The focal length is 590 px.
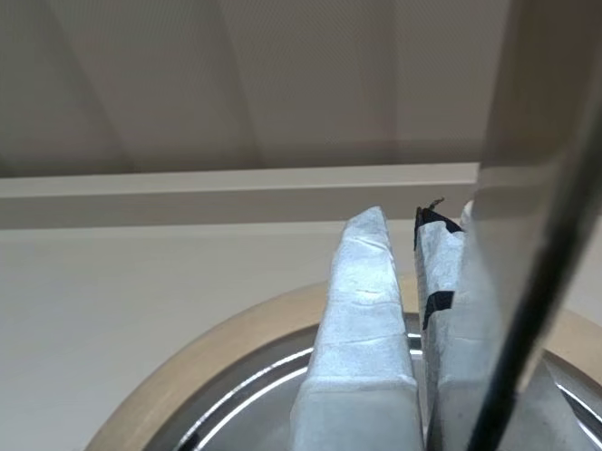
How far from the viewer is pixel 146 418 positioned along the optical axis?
25.5 centimetres

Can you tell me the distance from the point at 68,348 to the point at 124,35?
0.145 meters

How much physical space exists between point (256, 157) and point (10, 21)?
123 millimetres

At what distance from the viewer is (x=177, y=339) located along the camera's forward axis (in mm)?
280

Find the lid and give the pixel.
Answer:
[589,435]

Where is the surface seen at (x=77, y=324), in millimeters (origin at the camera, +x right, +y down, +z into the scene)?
(-107, 48, 291)

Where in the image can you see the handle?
[543,270]

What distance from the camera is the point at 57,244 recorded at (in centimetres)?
32.3

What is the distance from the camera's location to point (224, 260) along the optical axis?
30.4 centimetres

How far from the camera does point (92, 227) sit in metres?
0.327

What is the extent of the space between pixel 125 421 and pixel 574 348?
0.200 meters

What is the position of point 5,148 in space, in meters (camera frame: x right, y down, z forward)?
(-0.154, -0.040, 0.324)

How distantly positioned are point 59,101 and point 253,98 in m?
0.093

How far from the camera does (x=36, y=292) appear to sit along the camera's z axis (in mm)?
306

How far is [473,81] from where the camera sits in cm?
26.1

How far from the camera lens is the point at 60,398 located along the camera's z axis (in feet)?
0.879
